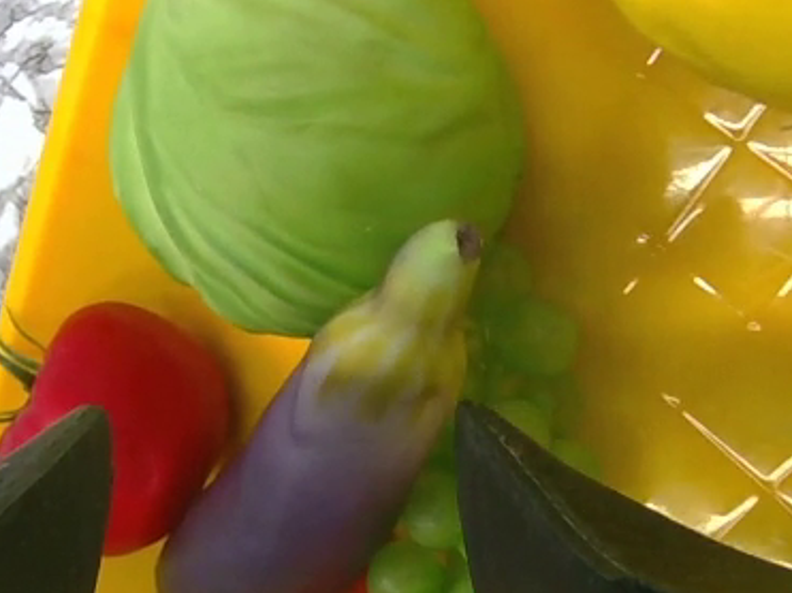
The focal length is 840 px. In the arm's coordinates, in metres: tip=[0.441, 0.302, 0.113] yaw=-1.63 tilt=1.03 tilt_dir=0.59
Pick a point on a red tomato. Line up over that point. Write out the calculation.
Red tomato: pixel (118, 359)
Spot straight below the gripper: (338, 407)
Offset right in the picture ≈ -0.114 m
Offset up in the picture ≈ -0.008 m (measured in the arm's xy plane; from this camera angle, the point appears above the landing spot)
Picture right, in the arm's axes = (cos(yaw), sin(yaw)) = (cos(-1.63), sin(-1.63)) = (-0.059, -0.998)
Picture up, in the arm's axes = (-sin(yaw), cos(yaw)) = (0.998, -0.059)
Move = offset right × picture right + offset up × picture up = -0.114 × (-0.059, -0.998) + (-0.008) × (0.998, -0.059) = (-0.001, 0.114) m
Goal = tip + move = (0.441, 0.302) + (-0.001, 0.114) = (0.440, 0.416) m
Distance to move = √((-0.001)² + 0.114²) = 0.114 m
Lined up to begin with (within 0.02 m)? 0.114 ≥ 0.02, so no
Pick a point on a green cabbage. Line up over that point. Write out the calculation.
Green cabbage: pixel (317, 105)
Spot straight below the gripper: (338, 407)
Offset right in the picture ≈ -0.001 m
Offset up in the picture ≈ 0.056 m
Picture right, in the arm's axes = (cos(yaw), sin(yaw)) = (cos(-1.63), sin(-1.63)) = (-0.059, -0.998)
Picture up, in the arm's axes = (-sin(yaw), cos(yaw)) = (0.998, -0.059)
Move = offset right × picture right + offset up × picture up = -0.001 × (-0.059, -0.998) + 0.056 × (0.998, -0.059) = (0.056, -0.002) m
Goal = tip + move = (0.441, 0.302) + (0.056, -0.002) = (0.497, 0.300) m
Distance to move = √(0.056² + (-0.002)²) = 0.056 m
Lined up to begin with (within 0.02 m)? 0.056 ≥ 0.02, so no
